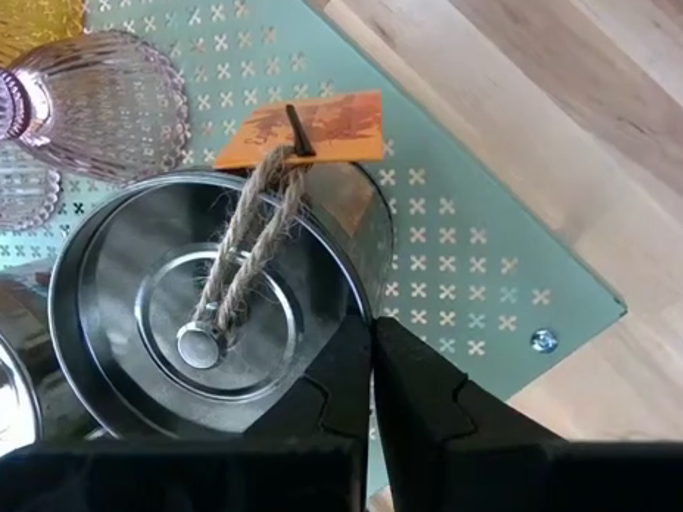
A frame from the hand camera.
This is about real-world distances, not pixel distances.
Query: How far is the spot at pixel [611, 58] from the spot at pixel [205, 378]? Answer in a sentence.
Result: The 3D distance between the spot at pixel [611, 58] and the spot at pixel [205, 378] comes to 291 mm.
Query: Say the depth of the spot at pixel [205, 378]. Answer in a sentence.
Result: The z-distance from the camera to the spot at pixel [205, 378] is 122 mm.
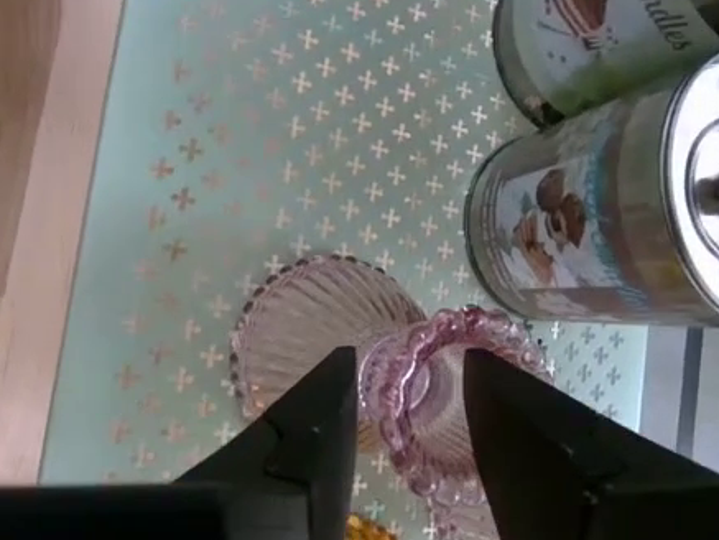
Query: How far is the spot at pixel [180, 10] from the spot at pixel [298, 259]? Answer in a sentence.
Result: The 3D distance between the spot at pixel [180, 10] and the spot at pixel [298, 259] comes to 87 mm.
Query: Say the depth of the spot at pixel [180, 10]. Answer in a sentence.
Result: The z-distance from the camera to the spot at pixel [180, 10] is 171 mm.
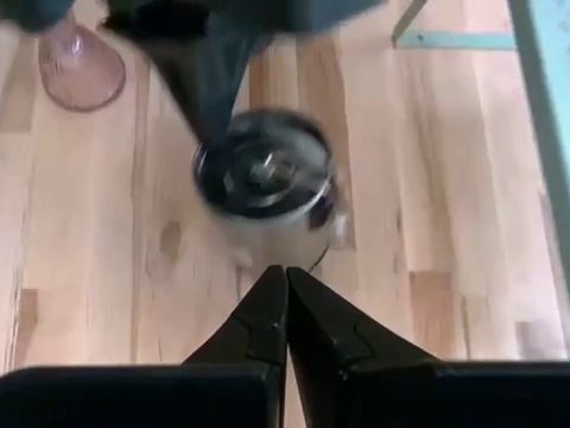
Query: How far is the spot at pixel [107, 269] from the spot at pixel [192, 95]? Answer in a sentence.
Result: The 3D distance between the spot at pixel [107, 269] and the spot at pixel [192, 95] comes to 174 mm.
Query: Say the depth of the spot at pixel [428, 69]. Answer in a sentence.
Result: The z-distance from the camera to the spot at pixel [428, 69] is 384 mm.
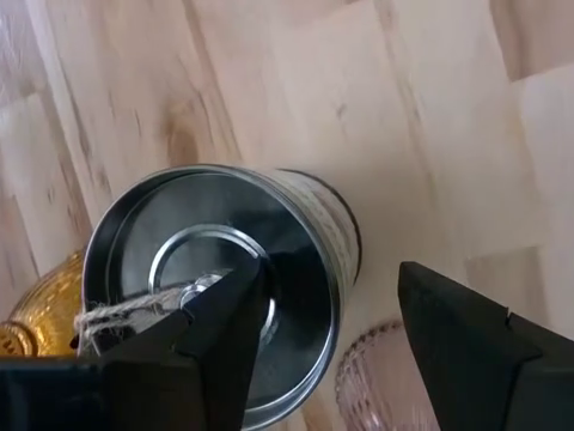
Query: How far is the spot at pixel [255, 281] from the spot at pixel [212, 196]? Answer in a sentence.
Result: The 3D distance between the spot at pixel [255, 281] and the spot at pixel [212, 196] comes to 28 mm.
Query: Say the depth of the spot at pixel [24, 347]. Answer in a sentence.
Result: The z-distance from the camera to the spot at pixel [24, 347] is 157 mm.
